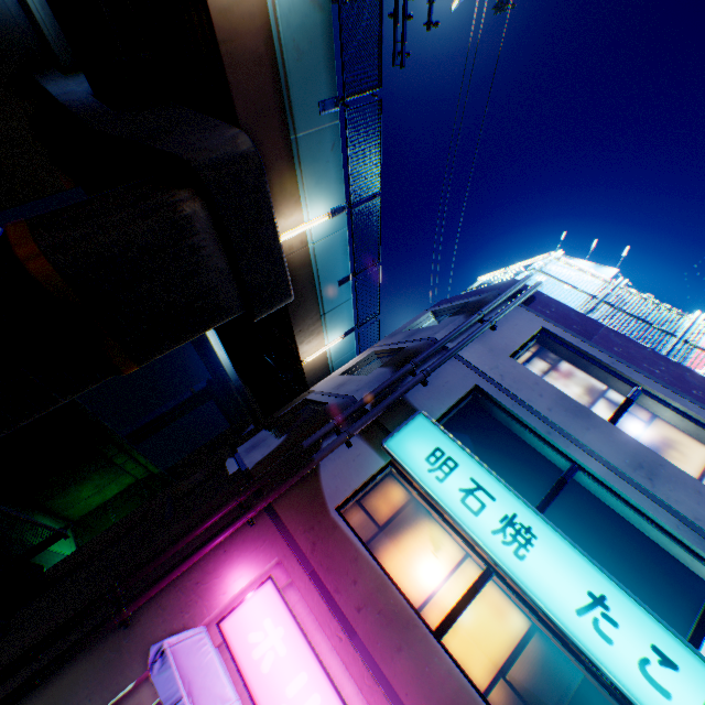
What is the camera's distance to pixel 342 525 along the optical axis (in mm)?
7031

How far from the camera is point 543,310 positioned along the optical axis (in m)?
10.6

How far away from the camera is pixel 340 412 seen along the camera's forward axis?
8.70m

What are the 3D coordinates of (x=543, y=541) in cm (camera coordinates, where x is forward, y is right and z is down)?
(659, 357, 353)

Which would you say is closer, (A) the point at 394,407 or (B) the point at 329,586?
(B) the point at 329,586

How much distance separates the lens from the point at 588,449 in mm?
7754

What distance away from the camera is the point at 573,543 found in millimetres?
6516

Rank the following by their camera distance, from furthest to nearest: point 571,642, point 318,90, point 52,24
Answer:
point 52,24 → point 318,90 → point 571,642

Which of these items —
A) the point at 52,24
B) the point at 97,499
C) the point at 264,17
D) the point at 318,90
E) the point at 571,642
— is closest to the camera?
the point at 571,642

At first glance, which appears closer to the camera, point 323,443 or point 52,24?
point 323,443

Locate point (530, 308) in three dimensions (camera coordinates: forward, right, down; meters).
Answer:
(10.64, 5.37, -1.31)

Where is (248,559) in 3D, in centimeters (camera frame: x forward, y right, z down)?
(674, -199, 395)

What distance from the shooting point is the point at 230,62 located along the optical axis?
6.51 metres

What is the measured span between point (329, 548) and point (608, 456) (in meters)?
6.23

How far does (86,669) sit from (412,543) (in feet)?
19.6

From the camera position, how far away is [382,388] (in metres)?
8.66

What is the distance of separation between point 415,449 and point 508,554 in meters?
2.53

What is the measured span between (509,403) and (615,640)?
449 cm

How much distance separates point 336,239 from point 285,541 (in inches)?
320

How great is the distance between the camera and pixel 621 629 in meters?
5.72

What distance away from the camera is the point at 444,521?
23.4 feet

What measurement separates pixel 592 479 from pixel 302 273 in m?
8.92

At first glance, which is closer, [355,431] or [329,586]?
[329,586]
